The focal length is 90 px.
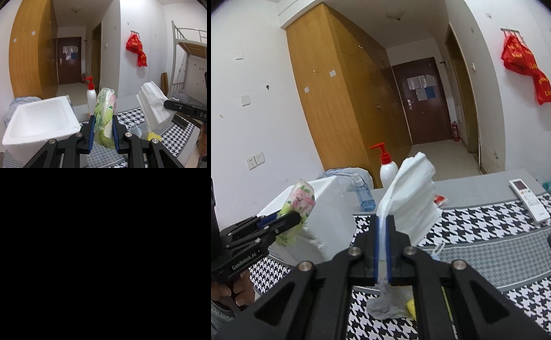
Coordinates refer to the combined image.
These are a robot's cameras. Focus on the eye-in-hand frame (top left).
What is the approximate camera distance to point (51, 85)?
78.72 inches

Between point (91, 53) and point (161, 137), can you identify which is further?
point (91, 53)

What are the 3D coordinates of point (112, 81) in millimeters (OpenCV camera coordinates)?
(162, -54, 1728)

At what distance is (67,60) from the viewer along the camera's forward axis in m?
3.454

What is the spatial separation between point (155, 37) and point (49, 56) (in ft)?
8.368

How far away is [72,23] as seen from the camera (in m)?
2.772

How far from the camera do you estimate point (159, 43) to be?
5.597 feet

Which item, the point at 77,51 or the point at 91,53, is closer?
the point at 91,53

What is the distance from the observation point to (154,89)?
0.184 metres

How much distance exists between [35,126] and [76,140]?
10.46 inches

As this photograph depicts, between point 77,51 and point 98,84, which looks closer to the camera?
point 98,84

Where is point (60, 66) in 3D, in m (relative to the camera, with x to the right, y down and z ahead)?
(-1.773, -0.775, 3.402)

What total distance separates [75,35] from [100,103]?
4.002m

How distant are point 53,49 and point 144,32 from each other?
8.639 ft

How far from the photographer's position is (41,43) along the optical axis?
3.610 feet

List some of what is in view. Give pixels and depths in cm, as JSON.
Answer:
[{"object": "foam box", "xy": [42, 120], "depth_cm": 22.3}, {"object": "green floral tissue pack", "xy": [105, 109], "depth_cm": 11.0}]

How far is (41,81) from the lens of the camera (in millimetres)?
1186

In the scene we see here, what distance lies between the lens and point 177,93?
132.9 centimetres
